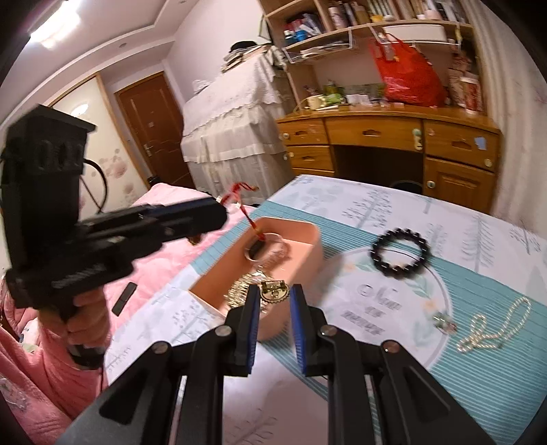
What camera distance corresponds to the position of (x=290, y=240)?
355mm

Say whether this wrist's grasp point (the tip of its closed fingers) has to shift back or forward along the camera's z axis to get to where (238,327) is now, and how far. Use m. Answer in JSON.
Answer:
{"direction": "back", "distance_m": 0.046}

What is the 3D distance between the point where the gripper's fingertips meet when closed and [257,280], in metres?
0.180

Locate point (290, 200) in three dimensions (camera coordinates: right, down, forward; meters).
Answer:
(0.034, -0.080, 0.465)

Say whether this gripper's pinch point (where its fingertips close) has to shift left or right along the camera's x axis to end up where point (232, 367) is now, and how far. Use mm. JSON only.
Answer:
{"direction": "left", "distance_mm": 17}

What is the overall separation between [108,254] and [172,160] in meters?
3.479

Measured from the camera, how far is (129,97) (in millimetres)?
2083

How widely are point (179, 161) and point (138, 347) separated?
10.979 feet

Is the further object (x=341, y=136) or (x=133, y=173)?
(x=133, y=173)

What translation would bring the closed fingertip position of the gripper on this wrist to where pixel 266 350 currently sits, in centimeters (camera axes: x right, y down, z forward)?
(-1.1, 9.8, 9.3)

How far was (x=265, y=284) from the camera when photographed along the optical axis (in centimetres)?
13.4

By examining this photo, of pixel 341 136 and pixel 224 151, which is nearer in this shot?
pixel 341 136

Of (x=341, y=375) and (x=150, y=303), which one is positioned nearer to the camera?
(x=341, y=375)

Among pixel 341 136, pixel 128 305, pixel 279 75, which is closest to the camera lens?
pixel 128 305

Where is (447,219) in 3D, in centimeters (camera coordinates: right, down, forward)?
(29.1, -2.8, 26.5)

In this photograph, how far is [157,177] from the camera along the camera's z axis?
8.930ft

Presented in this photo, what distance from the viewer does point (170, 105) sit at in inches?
101.17

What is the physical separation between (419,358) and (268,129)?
135.4 centimetres

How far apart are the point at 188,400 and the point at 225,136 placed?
5.298 feet

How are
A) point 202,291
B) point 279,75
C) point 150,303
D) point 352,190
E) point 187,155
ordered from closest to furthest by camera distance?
point 202,291, point 150,303, point 352,190, point 279,75, point 187,155

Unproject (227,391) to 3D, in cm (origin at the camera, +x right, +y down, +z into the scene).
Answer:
(-5.5, 18.0, 19.0)

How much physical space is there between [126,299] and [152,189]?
1.479 meters

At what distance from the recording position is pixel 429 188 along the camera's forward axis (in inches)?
28.45

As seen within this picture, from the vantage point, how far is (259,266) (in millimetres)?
325

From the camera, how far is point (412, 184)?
103.9cm

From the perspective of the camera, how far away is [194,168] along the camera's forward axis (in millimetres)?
2200

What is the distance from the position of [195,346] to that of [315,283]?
0.226 m
